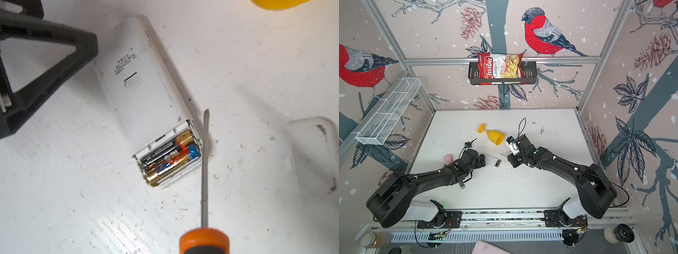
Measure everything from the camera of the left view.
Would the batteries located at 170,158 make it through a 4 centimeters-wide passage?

yes

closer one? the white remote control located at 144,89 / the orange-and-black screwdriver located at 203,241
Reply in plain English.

The orange-and-black screwdriver is the nearer one.

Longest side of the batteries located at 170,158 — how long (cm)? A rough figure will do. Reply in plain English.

Somewhere around 5 centimeters.

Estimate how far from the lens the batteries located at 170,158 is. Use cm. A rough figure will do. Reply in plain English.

Roughly 19 centimeters.

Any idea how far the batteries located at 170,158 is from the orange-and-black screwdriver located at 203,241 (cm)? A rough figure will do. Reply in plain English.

Approximately 11 centimeters.

